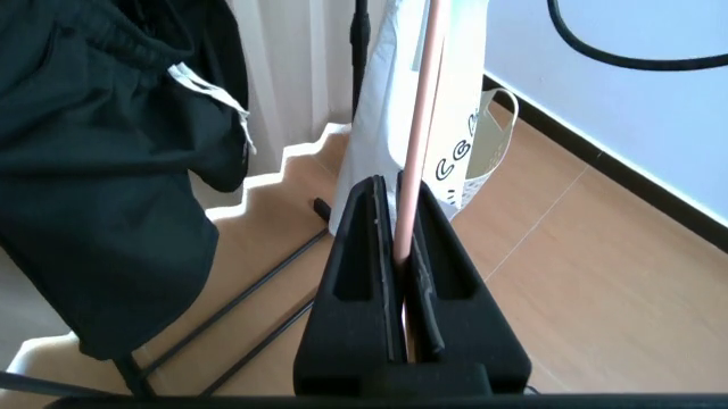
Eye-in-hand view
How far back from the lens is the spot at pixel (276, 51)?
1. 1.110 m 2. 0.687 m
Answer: 1
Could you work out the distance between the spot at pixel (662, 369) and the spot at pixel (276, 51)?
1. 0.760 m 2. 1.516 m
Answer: 2
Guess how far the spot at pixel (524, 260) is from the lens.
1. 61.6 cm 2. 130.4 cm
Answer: 2
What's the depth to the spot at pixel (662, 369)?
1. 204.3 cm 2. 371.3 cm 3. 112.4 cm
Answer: 3
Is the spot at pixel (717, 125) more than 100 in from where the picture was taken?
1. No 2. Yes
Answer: 1
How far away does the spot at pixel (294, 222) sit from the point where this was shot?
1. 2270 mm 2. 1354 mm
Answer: 2
